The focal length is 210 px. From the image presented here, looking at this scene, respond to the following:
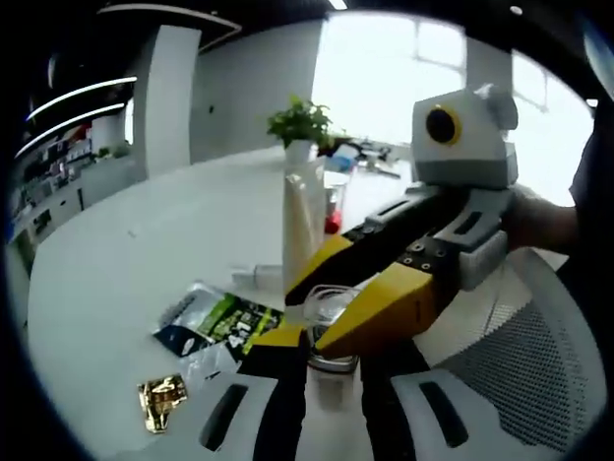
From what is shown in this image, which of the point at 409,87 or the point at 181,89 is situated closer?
the point at 409,87

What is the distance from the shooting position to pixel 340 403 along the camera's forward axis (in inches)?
5.71

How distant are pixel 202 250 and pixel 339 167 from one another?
76.4 centimetres

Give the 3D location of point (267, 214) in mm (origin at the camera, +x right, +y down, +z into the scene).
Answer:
(-95, -38, 490)

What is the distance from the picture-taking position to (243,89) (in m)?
2.27

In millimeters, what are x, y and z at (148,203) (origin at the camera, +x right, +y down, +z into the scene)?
(-531, -92, 541)

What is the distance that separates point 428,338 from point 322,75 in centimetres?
262.0

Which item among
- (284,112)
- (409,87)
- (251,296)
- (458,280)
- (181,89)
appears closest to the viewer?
(458,280)

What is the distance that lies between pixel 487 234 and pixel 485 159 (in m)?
0.05

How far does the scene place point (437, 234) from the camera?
8.3cm

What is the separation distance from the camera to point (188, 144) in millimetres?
2376

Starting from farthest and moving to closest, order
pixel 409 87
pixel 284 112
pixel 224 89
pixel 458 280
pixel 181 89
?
pixel 224 89 > pixel 181 89 > pixel 409 87 > pixel 284 112 > pixel 458 280

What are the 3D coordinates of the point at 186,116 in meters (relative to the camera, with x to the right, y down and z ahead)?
(-1.626, -1.493, 2.124)

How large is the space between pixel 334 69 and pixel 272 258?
8.108ft

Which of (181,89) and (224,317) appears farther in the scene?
(181,89)

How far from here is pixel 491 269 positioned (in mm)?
66

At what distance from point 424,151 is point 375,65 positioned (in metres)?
2.47

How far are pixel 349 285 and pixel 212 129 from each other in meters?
3.29

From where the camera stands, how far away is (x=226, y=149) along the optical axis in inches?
107.75

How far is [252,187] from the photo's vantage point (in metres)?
0.67

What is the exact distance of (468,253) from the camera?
6.5 cm

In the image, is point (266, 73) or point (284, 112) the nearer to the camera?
point (284, 112)

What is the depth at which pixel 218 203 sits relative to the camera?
0.54 metres
